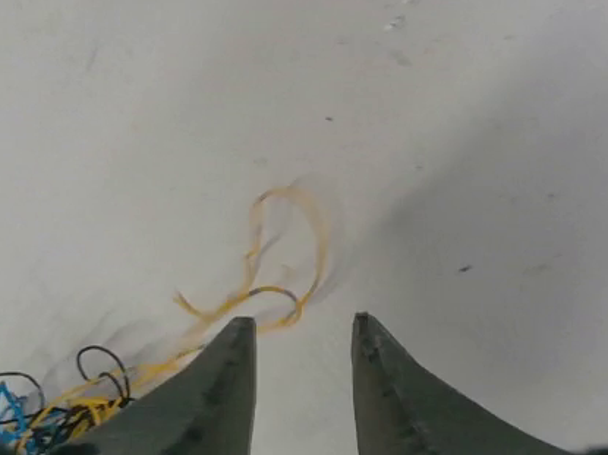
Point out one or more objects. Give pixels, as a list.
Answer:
- loose yellow-orange strand (280, 252)

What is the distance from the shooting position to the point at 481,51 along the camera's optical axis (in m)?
0.20

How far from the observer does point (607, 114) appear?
19.0cm

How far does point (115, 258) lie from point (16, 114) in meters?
0.08

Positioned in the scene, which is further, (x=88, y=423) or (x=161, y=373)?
(x=88, y=423)

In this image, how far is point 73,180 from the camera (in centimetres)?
28.6

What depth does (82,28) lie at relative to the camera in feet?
0.89

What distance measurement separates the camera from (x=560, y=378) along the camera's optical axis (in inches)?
8.15

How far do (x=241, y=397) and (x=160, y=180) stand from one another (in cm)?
17.3

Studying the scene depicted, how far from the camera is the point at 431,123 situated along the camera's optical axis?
213 millimetres

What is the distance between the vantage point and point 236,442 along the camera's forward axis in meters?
0.10

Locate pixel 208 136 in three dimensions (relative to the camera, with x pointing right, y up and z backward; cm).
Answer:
(-3.8, 3.6, -25.2)

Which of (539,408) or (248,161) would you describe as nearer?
(539,408)

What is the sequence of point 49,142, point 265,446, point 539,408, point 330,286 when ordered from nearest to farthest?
point 539,408
point 330,286
point 265,446
point 49,142

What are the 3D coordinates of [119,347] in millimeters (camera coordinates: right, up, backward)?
(-85, -55, -290)

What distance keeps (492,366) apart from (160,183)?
0.15 m

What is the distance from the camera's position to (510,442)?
0.07 meters

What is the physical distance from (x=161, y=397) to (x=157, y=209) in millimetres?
181
